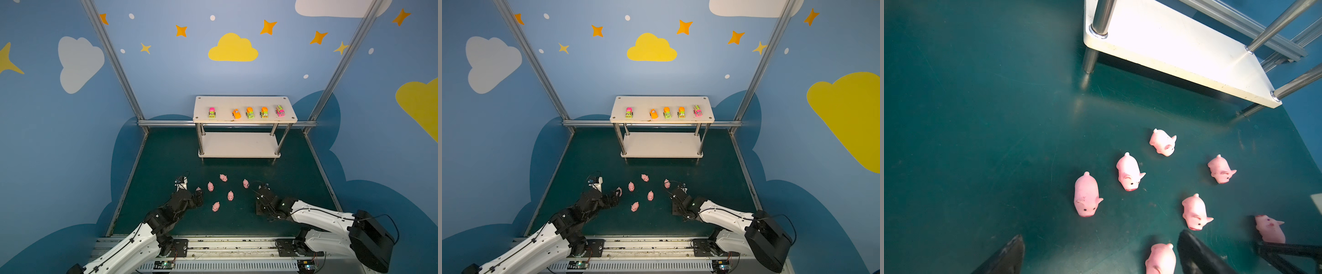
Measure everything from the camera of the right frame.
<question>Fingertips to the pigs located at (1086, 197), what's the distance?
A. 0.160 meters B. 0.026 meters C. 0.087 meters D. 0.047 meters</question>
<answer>C.</answer>
